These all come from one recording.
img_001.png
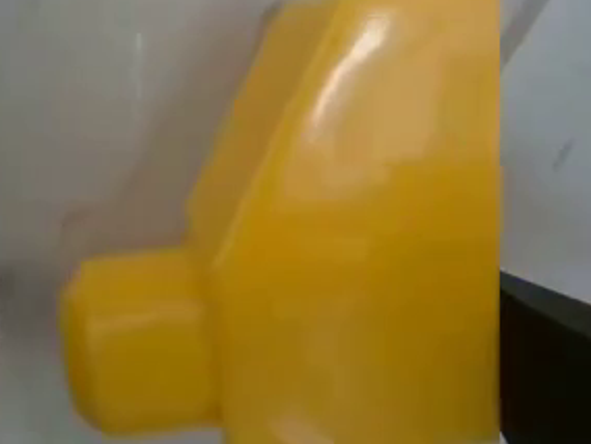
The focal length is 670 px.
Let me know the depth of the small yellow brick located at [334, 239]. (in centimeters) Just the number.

9.1

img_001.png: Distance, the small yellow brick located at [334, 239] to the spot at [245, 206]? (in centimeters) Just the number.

1.2

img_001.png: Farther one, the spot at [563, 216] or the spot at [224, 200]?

spot at [563, 216]

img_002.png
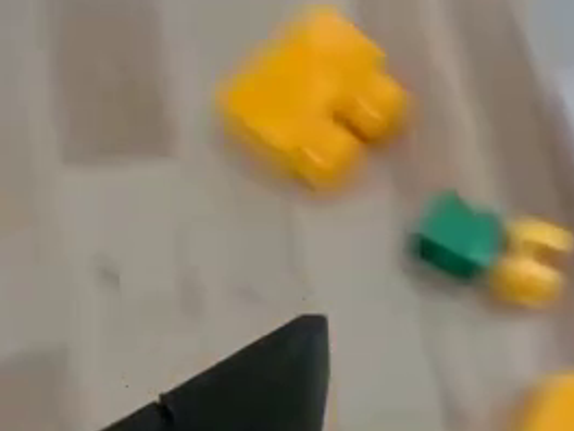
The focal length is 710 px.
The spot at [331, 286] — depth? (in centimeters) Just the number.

30.1

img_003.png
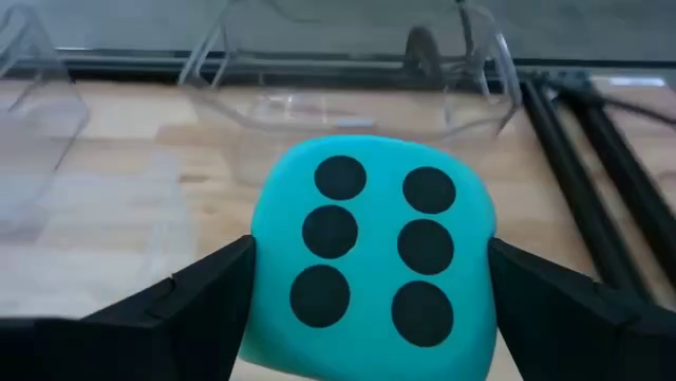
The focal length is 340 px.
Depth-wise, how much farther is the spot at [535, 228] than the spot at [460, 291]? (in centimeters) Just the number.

21.1

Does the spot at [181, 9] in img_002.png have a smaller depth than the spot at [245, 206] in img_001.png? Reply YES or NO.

NO.

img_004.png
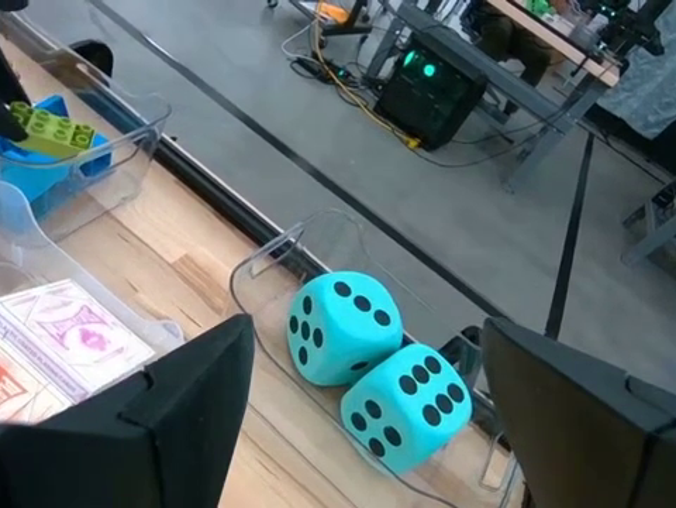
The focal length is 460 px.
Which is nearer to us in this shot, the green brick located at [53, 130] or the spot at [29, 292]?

spot at [29, 292]

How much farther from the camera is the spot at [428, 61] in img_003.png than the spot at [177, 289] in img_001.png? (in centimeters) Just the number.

32.1

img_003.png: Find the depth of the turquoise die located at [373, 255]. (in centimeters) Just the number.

10.0

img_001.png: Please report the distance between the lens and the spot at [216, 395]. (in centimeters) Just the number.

9.4

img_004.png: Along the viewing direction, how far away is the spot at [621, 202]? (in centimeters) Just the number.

383.0

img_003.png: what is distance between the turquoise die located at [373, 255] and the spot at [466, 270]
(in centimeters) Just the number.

2.6

